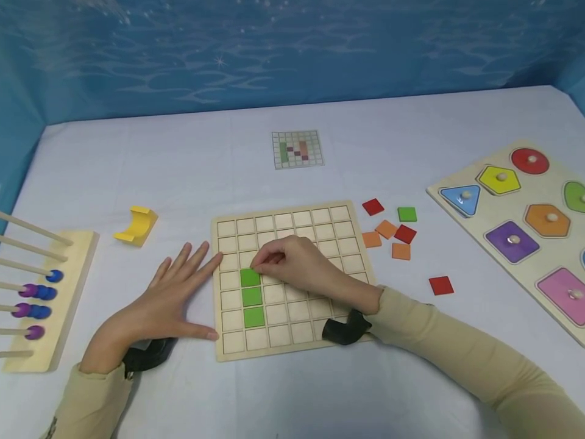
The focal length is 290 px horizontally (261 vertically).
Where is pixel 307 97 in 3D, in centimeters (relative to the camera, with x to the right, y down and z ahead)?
(3.0, -26.0, 55.8)

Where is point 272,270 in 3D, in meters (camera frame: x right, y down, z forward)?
(-0.026, 0.073, 0.374)

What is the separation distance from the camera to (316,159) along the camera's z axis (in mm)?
504

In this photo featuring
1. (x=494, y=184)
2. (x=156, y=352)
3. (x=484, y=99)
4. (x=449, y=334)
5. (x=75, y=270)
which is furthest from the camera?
(x=484, y=99)

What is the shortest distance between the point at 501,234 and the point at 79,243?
0.627 meters

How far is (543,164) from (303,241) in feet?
1.403

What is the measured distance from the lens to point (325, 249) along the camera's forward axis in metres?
0.427

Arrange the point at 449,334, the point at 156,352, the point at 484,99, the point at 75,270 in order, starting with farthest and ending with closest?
the point at 484,99
the point at 75,270
the point at 156,352
the point at 449,334

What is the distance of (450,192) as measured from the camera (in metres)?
0.455

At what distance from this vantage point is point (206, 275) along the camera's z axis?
0.406 metres

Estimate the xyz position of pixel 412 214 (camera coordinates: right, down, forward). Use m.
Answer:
(0.184, -0.009, 0.446)

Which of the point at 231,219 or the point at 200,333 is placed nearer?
the point at 200,333

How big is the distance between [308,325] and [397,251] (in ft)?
0.564

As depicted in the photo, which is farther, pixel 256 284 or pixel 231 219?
pixel 231 219

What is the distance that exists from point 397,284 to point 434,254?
0.247 feet

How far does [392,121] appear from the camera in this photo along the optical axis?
21.22 inches

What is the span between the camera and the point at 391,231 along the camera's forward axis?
1.431 ft

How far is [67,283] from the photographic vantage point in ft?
1.336

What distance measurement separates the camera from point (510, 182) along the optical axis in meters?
0.459

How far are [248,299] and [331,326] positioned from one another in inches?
4.64

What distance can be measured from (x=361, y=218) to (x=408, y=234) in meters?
0.073

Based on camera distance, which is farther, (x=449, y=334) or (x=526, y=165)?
(x=526, y=165)

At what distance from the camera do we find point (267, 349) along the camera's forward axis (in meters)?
0.369
